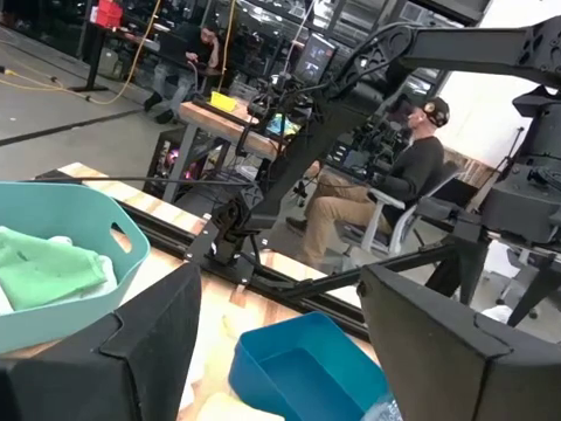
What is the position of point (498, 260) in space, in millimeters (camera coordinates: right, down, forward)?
(2125, 488, 3855)

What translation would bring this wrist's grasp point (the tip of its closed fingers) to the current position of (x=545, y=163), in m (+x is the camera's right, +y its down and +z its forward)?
(0.226, -0.061, 0.232)

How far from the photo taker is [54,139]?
109.86 inches

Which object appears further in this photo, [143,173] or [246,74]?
[246,74]

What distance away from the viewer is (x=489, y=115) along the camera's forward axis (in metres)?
3.970

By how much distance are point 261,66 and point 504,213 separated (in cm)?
423.7

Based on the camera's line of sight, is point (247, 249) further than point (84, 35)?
No

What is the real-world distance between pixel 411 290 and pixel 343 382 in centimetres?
54.5

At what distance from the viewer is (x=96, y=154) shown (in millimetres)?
2869

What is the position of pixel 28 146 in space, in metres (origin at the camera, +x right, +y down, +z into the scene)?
(-1.780, -0.451, 2.529)

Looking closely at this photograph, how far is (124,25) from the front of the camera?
3895mm

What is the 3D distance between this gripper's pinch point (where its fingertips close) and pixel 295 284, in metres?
0.603

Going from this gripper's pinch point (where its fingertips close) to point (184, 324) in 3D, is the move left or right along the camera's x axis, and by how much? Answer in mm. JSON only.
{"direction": "left", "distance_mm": 23}

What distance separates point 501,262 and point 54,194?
13.759ft

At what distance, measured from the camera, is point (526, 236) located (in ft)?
1.085

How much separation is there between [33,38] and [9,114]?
2.501m

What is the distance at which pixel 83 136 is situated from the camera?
3.085 metres

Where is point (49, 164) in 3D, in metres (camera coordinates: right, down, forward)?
(-1.569, -0.314, 2.446)

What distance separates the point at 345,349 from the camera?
57.4cm

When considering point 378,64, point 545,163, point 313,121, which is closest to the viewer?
point 545,163

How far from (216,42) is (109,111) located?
4.447 feet

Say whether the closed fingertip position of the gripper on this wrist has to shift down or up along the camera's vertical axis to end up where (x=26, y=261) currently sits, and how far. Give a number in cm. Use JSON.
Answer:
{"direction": "down", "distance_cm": 3.7}

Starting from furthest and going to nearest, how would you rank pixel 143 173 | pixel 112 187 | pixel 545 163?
1. pixel 143 173
2. pixel 112 187
3. pixel 545 163

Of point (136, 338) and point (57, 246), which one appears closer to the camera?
point (136, 338)

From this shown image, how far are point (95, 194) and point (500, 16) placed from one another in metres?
4.512

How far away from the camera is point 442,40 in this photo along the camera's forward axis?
427 mm

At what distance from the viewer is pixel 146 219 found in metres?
0.731
